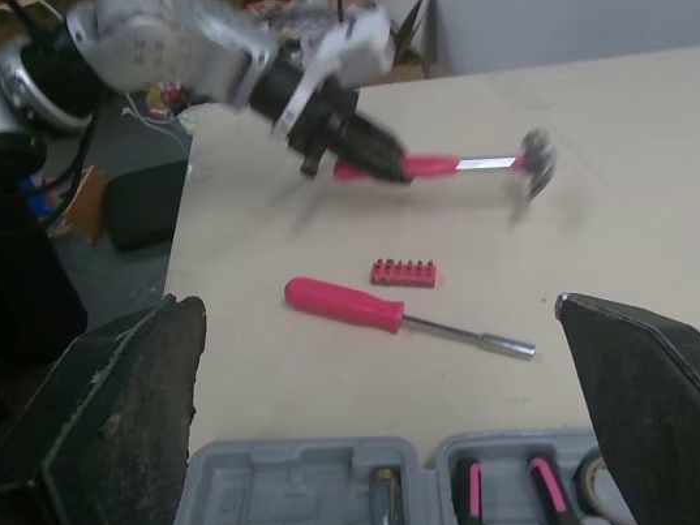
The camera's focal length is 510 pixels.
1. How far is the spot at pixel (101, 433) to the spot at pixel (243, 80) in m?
0.342 metres.
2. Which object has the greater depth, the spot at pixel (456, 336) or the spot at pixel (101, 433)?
The spot at pixel (456, 336).
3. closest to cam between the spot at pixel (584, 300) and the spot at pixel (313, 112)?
The spot at pixel (584, 300).
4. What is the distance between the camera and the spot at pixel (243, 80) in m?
0.362 metres.
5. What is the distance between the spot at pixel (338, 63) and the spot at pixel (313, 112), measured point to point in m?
0.038 metres.
